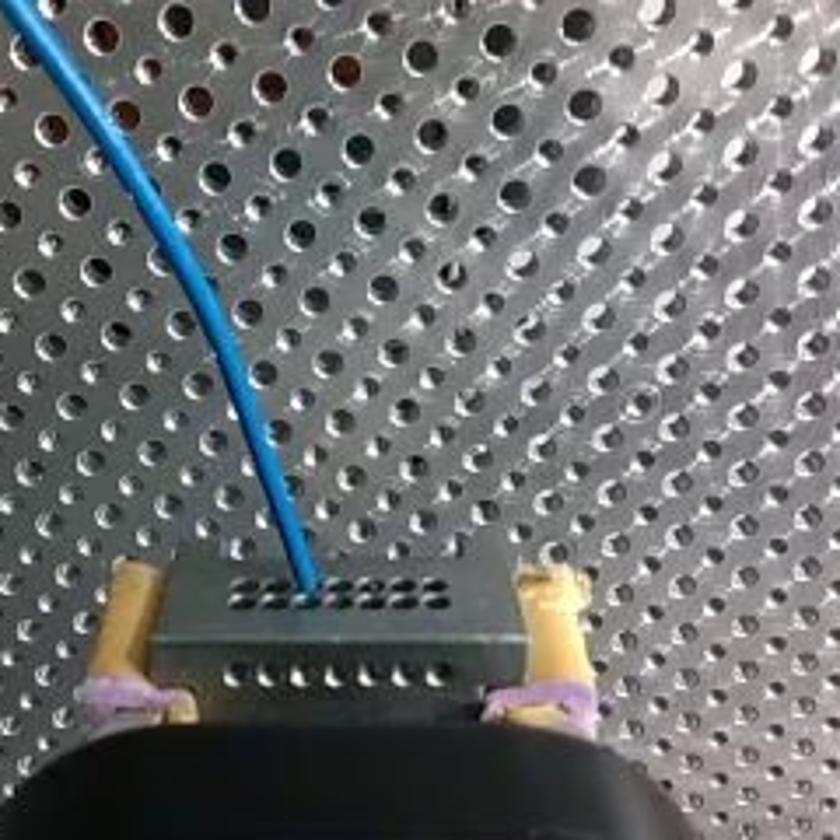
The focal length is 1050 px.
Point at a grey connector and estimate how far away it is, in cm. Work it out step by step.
Position in the image: (337, 621)
Opposite edges: (152, 635), (526, 635)
Span in the image = 526 − 152 = 374 px
Actual span ≈ 4.0 cm
Depth = focal length × actual span / span in the image = 1050 × 4.0 / 374 = 11.2 cm
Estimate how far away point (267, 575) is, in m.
0.122
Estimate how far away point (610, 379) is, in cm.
32.0
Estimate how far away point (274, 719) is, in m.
0.115
